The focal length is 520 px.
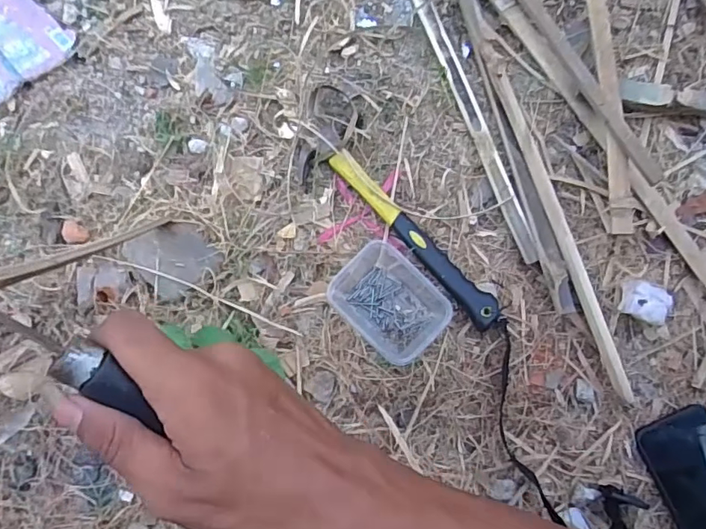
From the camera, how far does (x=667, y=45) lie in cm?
57.2

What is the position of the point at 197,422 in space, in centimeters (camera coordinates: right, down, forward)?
(-6.2, 6.4, 20.8)

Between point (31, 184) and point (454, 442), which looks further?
point (31, 184)

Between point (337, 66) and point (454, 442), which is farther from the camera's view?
point (337, 66)

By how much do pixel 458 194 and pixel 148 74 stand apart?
0.362 m

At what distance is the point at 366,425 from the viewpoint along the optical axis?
51.8 cm

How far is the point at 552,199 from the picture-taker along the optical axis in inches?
20.83

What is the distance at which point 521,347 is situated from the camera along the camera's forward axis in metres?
0.521

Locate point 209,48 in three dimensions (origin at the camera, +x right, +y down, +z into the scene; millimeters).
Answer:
(-156, -235, 604)

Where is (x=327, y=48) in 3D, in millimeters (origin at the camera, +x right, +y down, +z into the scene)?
(-26, -233, 591)

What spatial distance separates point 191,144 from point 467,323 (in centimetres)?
34.4

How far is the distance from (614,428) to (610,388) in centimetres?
4.2

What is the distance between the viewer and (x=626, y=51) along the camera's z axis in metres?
0.572

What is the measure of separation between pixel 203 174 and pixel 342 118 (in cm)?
15.6

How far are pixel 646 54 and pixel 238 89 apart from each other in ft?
1.465

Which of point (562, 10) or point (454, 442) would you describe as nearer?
point (454, 442)

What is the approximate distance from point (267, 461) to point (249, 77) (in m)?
0.475

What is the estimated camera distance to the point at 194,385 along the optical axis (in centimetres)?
21.1

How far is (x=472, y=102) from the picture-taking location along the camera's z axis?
0.563m

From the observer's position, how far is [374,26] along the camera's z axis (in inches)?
23.41

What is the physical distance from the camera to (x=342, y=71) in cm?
58.4
